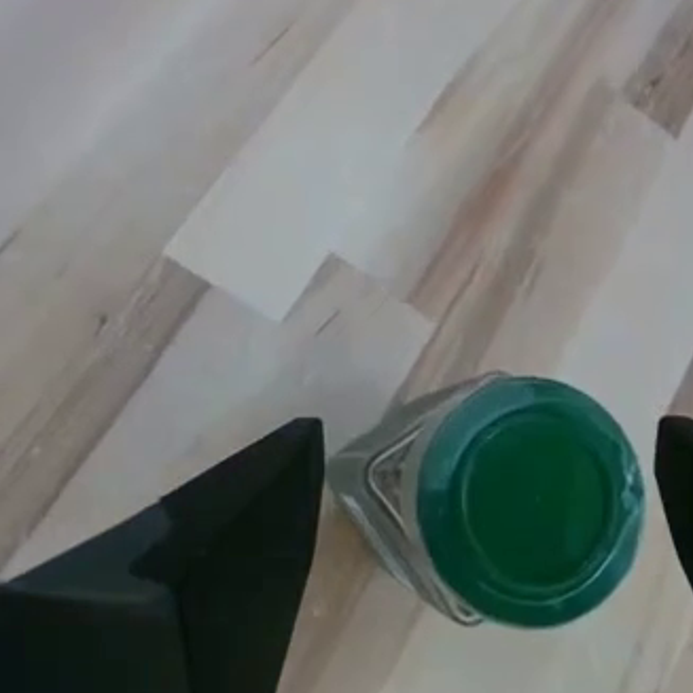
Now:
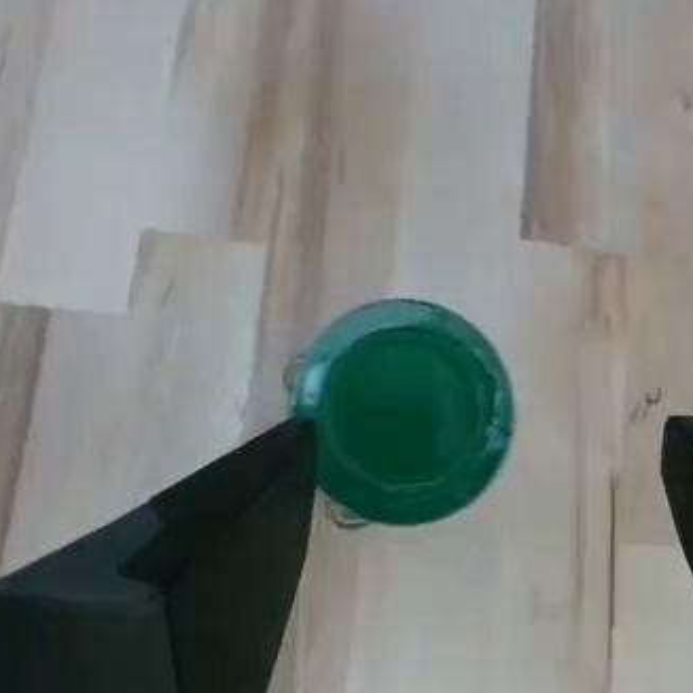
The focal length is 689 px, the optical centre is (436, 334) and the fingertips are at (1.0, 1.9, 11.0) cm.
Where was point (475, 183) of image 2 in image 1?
[647, 346]
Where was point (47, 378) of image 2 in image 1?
[176, 348]
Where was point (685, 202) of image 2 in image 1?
out of view
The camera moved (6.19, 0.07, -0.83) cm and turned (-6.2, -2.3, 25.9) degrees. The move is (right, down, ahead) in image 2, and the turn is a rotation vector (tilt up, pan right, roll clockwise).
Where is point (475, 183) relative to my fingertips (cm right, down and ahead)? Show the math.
Same point in image 1: (647, 346)
Lens distortion: small
Corrected for the turn = (647, 346) rotated by (6.2, 2.3, -25.9) degrees = (646, 171)
Disparity in x = 646 - 475 = 171 px
Pixels from centre = 646 - 436 = 210 px
Depth = (focal length × move right - pixels from centre × move ahead) / disparity = (689 × 6.19 - 210 × (-0.83)) / 171 = (4264.91 - (-174.3)) / 171 = 4439.21 / 171 = 26.0 cm
Right of the camera = (x - centre x) × depth / focal length = (475 - 436) × 26.0 / 689 = 1.5 cm
Down from the camera = (y - centre y) × depth / focal length = (183 - 334) × 26.0 / 689 = -5.7 cm
Offset = (right, down, depth) - fingertips = (1.5, -5.7, 26.0) - (1.0, 1.9, 11.0) = (0.5, -7.6, 15.0) cm
Between the fingers? no
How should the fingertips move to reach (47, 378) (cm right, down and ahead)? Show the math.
Same point in image 1: (176, 348)
Lens distortion: small
Corrected for the turn = (176, 348) rotated by (6.2, 2.3, -25.9) degrees = (223, 380)
Disparity in x = 223 - 47 = 176 px
Pixels from centre = 223 - 436 = -213 px
Depth = (focal length × move right - pixels from centre × move ahead) / disparity = (689 × 6.19 - (-213) × (-0.83)) / 176 = (4264.91 - 176.79) / 176 = 4088.12 / 176 = 23.2 cm
Right of the camera = (x - centre x) × depth / focal length = (47 - 436) × 23.2 / 689 = -13.1 cm
Down from the camera = (y - centre y) × depth / focal length = (378 - 334) × 23.2 / 689 = 1.5 cm
Offset = (right, down, depth) - fingertips = (-13.1, 1.5, 23.2) - (1.0, 1.9, 11.0) = (-14.1, -0.4, 12.2) cm
Between the fingers? no
